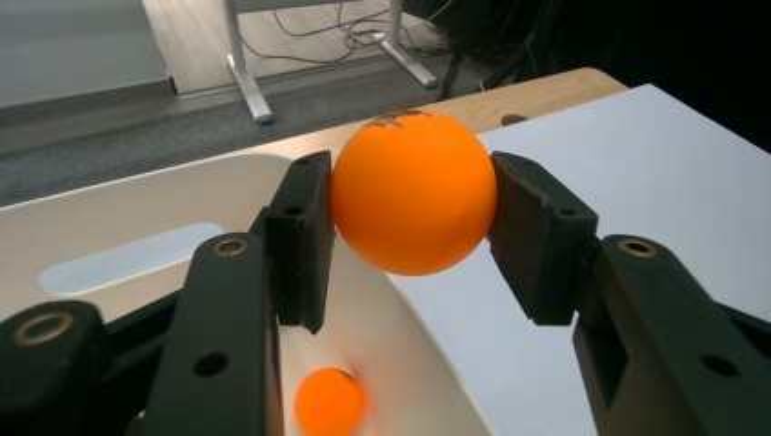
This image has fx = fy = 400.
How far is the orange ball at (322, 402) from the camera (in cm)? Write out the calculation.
Actual size ~ 4.0 cm
Endpoints: (295, 402), (364, 402)
Size in pixels = 364 - 295 = 69 px
Depth = focal length * actual size / size in pixels = 400 * 4.0 / 69 = 23.2 cm
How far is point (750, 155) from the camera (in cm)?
50.7
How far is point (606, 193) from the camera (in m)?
0.42
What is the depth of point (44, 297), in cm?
18.5
